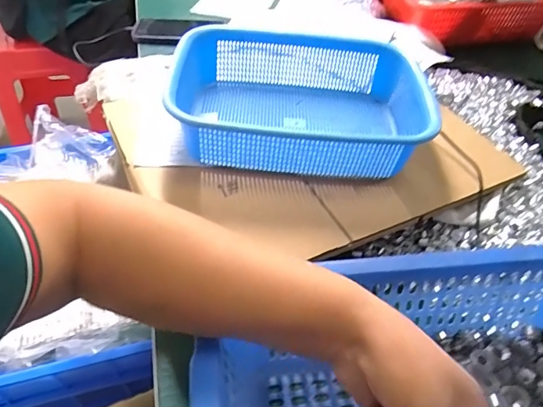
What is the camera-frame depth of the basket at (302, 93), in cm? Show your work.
Opposite edges: (164, 91), (441, 119)
Actual size across the view ≈ 32.8 cm
Apparent size = √((441 − 164)² + (119 − 91)²) = 278 px
Focal length ≈ 440 px
Depth = focal length × actual size ÷ apparent size = 440 × 32.8 ÷ 278 = 51.9 cm
